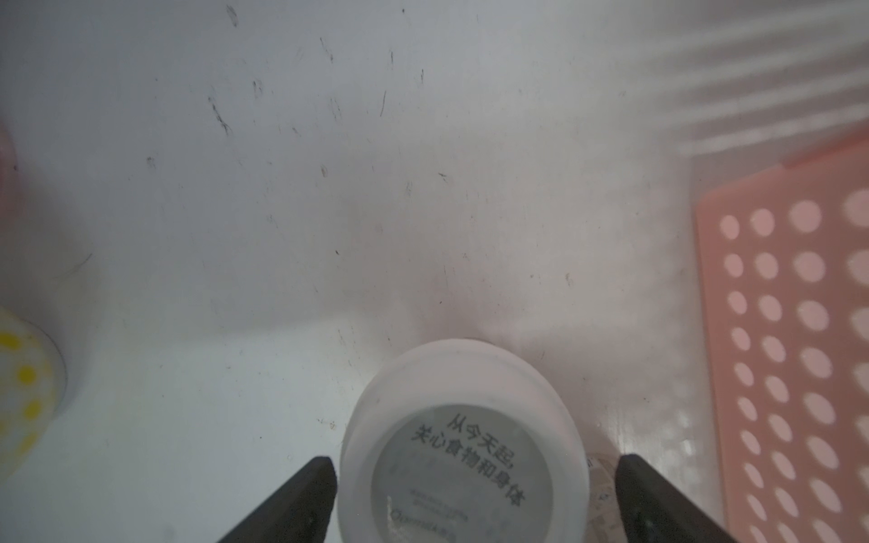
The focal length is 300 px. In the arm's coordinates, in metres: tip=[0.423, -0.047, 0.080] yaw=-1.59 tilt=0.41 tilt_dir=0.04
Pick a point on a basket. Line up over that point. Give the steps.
Basket: at (790, 329)
Where the gripper would land: (457, 384)
Gap right in the picture ≈ 0.115 m
Gap up in the picture ≈ 0.035 m
Picture right, in the arm's axes = (cos(yaw), sin(yaw)) = (cos(-1.59), sin(-1.59)) = (-0.019, -1.000)
Picture up, in the arm's axes = (-sin(yaw), cos(yaw)) = (1.000, -0.019)
Move = gap right * picture right + gap up * picture up = 0.115 * (-0.019, -1.000) + 0.035 * (1.000, -0.019) = (0.033, -0.116) m
Target = tip + move = (0.423, -0.047) + (0.033, -0.116) = (0.456, -0.163) m
Distance to move = sqrt(0.033^2 + (-0.116)^2) = 0.121 m
Lined up before moving (within 0.02 m)? 0.121 >= 0.02, so no
